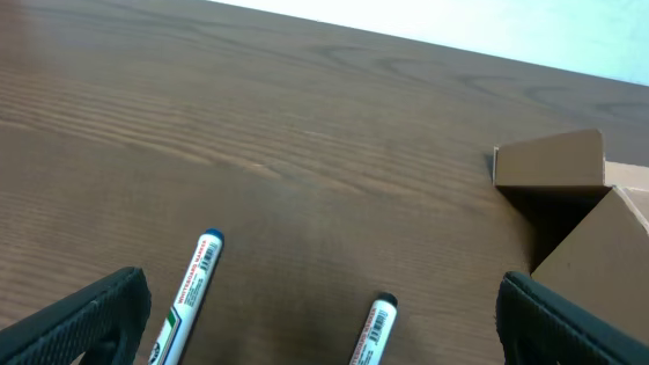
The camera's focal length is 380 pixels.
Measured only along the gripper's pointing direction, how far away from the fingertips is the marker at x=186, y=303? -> The fingertips would draw level with the marker at x=186, y=303 after a forward move of 8.8cm.
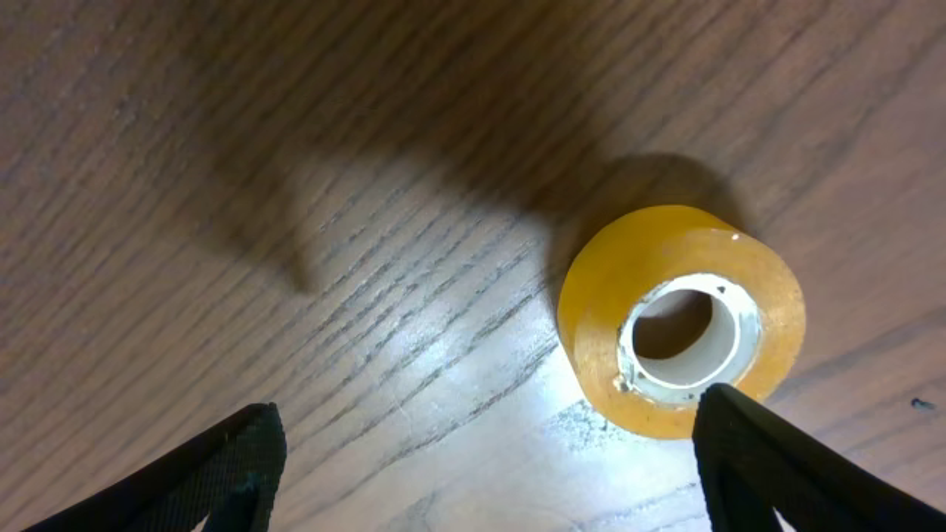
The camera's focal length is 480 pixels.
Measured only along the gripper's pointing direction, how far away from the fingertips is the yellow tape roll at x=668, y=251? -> The fingertips would draw level with the yellow tape roll at x=668, y=251 after a forward move of 2.2cm.
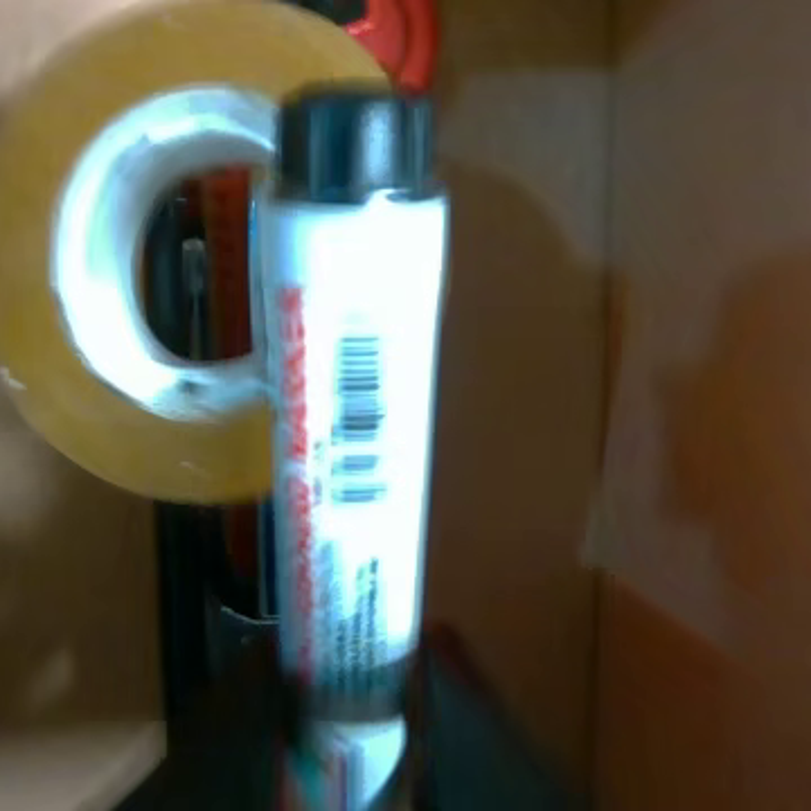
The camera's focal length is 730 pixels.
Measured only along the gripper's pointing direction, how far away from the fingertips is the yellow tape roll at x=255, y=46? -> The fingertips would draw level with the yellow tape roll at x=255, y=46 after a forward move of 3.1cm.
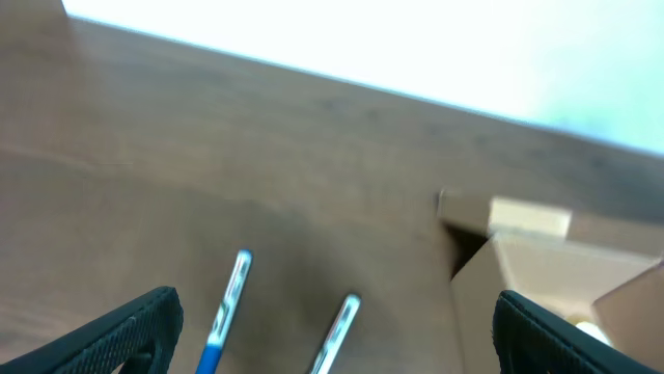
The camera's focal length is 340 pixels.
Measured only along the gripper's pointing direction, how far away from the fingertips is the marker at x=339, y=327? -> The fingertips would draw level with the marker at x=339, y=327 after a forward move of 16.3cm.
